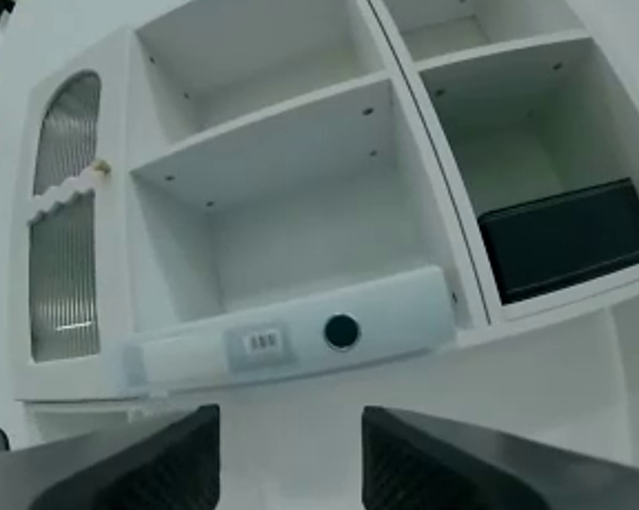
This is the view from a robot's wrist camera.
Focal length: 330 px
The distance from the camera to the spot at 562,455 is 57 millimeters.
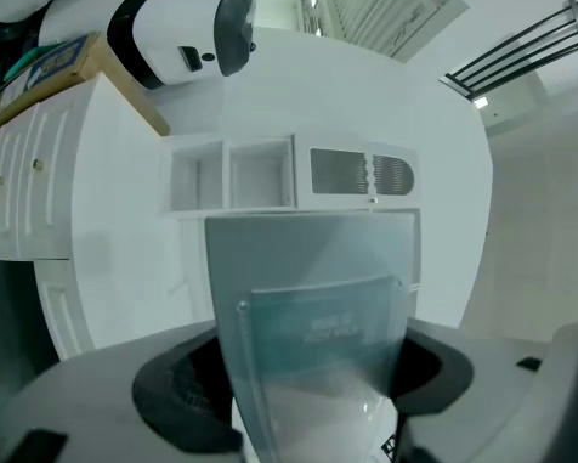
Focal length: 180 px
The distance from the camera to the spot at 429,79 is 1153 millimeters.
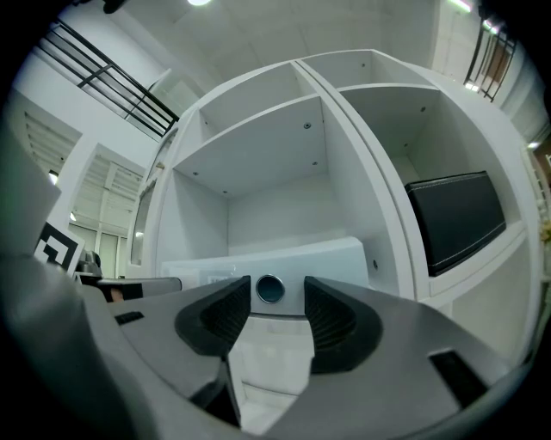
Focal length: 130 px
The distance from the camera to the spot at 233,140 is 250 millimeters.
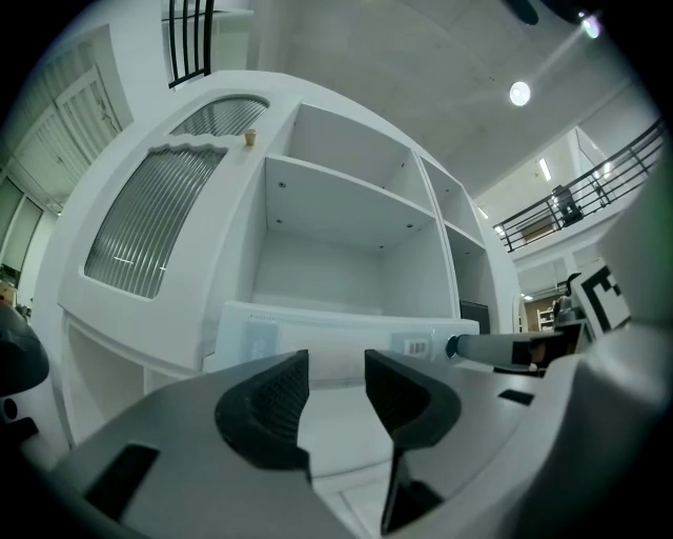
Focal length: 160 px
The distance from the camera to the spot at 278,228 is 434 millimeters.
